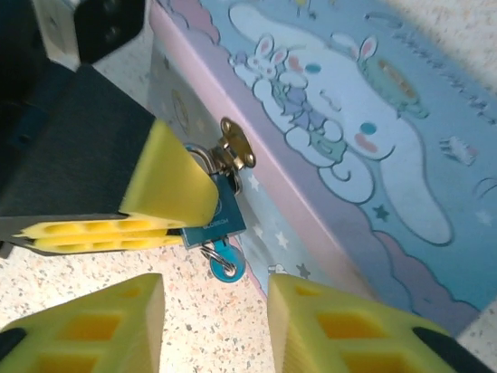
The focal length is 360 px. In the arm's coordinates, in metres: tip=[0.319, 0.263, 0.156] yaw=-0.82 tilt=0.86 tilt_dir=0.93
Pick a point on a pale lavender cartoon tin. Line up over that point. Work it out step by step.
Pale lavender cartoon tin: pixel (345, 119)
Spot straight below the gripper: (260, 296)
Offset right in the picture: about 0.047 m
Offset up in the picture: about 0.066 m
Picture right, in the arm's axes = (cos(yaw), sin(yaw)) = (cos(-0.82), sin(-0.82)) = (0.682, -0.731)
Picture up, in the arm's axes = (-sin(yaw), cos(yaw)) = (0.731, 0.682)
Move = offset right * picture right + offset up * picture up = 0.047 * (0.682, -0.731) + 0.066 * (0.731, 0.682) = (0.080, 0.011) m
Target = tip + move = (0.319, 0.263) + (0.080, 0.011) = (0.399, 0.274) m
Length of the move = sqrt(0.080^2 + 0.011^2) = 0.081 m
Lined up before the move (within 0.02 m)? 0.081 >= 0.02, so no
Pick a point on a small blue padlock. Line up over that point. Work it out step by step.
Small blue padlock: pixel (228, 215)
Spot straight below the gripper: (260, 296)
Offset right in the picture: about -0.002 m
Offset up in the picture: about 0.028 m
Picture right, in the arm's axes = (cos(yaw), sin(yaw)) = (cos(-0.82), sin(-0.82)) = (0.682, -0.731)
Picture up, in the arm's axes = (-sin(yaw), cos(yaw)) = (0.731, 0.682)
Move = offset right * picture right + offset up * picture up = -0.002 * (0.682, -0.731) + 0.028 * (0.731, 0.682) = (0.019, 0.021) m
Target = tip + move = (0.319, 0.263) + (0.019, 0.021) = (0.338, 0.284) m
Length of the move = sqrt(0.019^2 + 0.021^2) = 0.028 m
Lined up before the move (within 0.02 m)? 0.028 >= 0.02, so no
